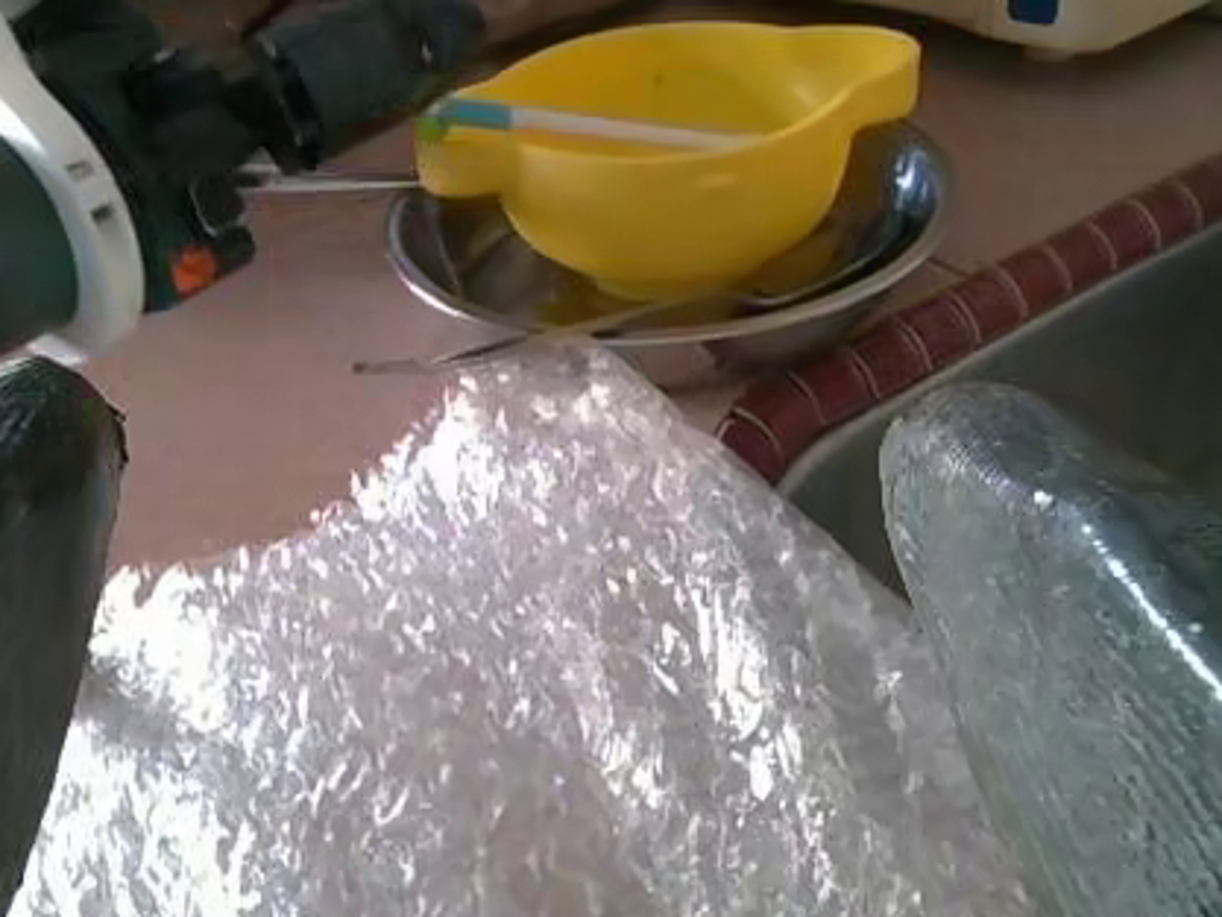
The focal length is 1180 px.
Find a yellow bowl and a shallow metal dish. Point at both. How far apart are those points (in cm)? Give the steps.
Yellow bowl: pixel (649, 221), depth ≈ 30.6 cm
Shallow metal dish: pixel (461, 253), depth ≈ 36.5 cm
Gap in the image plane ≈ 4.8 cm
Depth gap = 36.5 - 30.6 = 5.9 cm
Straight-line distance = √(gap in the image plane² + depth gap²) = √(4.8² + 5.9²) = 7.6 cm
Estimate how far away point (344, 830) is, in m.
0.195
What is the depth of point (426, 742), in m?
0.205
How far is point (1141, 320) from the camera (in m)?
0.360
